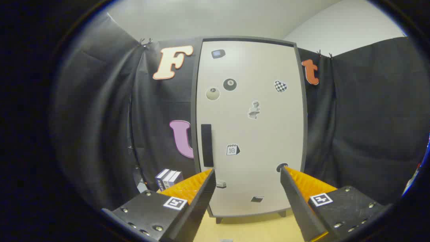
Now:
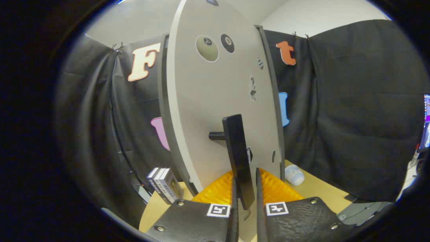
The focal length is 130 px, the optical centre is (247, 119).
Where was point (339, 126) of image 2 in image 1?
[351, 147]
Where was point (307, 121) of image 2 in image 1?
[322, 141]
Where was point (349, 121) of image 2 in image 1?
[361, 143]
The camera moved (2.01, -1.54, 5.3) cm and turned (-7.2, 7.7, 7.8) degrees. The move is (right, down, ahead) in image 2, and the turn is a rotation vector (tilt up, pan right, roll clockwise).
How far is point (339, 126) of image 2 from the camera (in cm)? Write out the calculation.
Match in image 1: (351, 147)
Lens distortion: too large to triangulate
Depth ≈ 93.5 cm
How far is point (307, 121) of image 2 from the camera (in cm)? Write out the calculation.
Match in image 1: (322, 141)
Lens distortion: too large to triangulate
Depth ≈ 114.3 cm
